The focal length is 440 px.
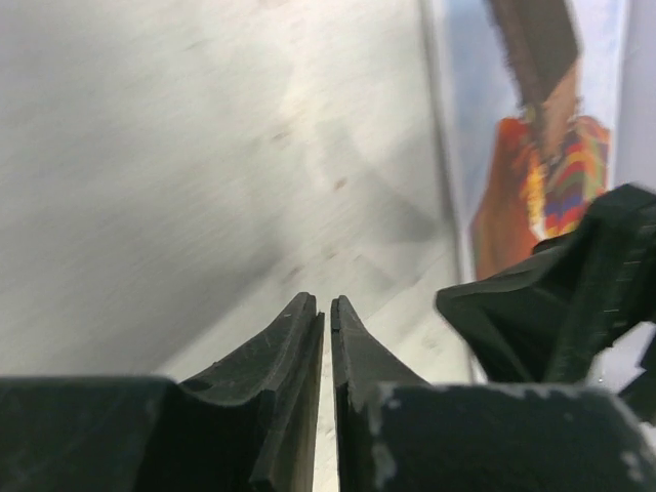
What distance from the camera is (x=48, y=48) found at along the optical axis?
11.2 cm

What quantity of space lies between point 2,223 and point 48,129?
2.6 centimetres

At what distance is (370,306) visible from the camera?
0.220 m

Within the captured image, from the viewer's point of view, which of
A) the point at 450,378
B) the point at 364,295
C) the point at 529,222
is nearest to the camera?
the point at 364,295

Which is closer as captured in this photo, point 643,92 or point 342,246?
point 342,246

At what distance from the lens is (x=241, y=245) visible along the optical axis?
0.162 metres

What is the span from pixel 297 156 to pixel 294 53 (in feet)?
0.120

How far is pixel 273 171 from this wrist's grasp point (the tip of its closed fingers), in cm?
5.2

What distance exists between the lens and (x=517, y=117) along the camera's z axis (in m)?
0.287

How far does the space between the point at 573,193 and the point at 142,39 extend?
0.376 metres

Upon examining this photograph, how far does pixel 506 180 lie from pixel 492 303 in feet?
0.449

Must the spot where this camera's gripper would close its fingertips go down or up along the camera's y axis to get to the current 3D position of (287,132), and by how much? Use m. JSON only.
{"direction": "up", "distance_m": 0.061}

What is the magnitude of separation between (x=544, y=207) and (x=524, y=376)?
0.697 feet

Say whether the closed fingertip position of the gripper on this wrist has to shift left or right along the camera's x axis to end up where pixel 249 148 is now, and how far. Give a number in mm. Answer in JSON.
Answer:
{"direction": "left", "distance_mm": 26}

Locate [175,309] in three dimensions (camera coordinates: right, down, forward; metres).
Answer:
(-0.051, 0.021, 0.149)

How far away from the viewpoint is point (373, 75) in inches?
7.49

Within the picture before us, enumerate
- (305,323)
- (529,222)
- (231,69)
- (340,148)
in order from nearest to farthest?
1. (305,323)
2. (231,69)
3. (340,148)
4. (529,222)

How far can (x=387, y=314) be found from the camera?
232 mm

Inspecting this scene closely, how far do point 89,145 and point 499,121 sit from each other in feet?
0.767

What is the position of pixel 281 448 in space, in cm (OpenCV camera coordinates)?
(-0.8, 3.5, 7.5)

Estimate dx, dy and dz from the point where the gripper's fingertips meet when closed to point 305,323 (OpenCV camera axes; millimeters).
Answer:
(-5, 2, -27)

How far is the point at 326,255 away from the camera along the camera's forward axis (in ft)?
0.633

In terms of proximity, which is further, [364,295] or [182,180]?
[364,295]

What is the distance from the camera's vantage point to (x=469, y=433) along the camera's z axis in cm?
3.0

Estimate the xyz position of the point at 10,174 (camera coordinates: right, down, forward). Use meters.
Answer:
(-0.079, -0.018, 0.111)

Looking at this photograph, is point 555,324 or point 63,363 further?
point 555,324

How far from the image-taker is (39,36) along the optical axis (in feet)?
0.360
